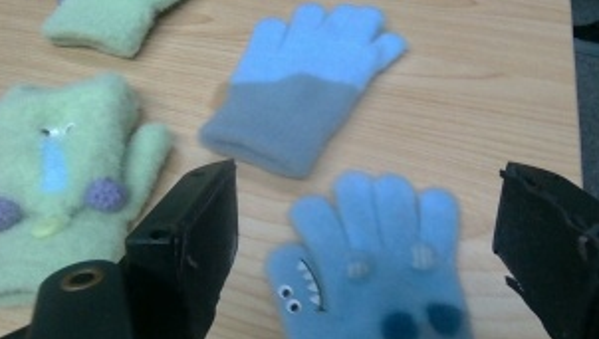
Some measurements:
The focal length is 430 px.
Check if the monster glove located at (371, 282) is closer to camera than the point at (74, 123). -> Yes.
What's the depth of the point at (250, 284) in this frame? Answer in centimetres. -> It's roughly 18.6cm from the lens.
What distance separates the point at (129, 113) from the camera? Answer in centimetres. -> Approximately 21.6cm.
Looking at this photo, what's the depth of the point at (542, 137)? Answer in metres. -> Approximately 0.220m.
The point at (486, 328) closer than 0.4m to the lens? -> Yes.
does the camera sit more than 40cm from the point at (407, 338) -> No.
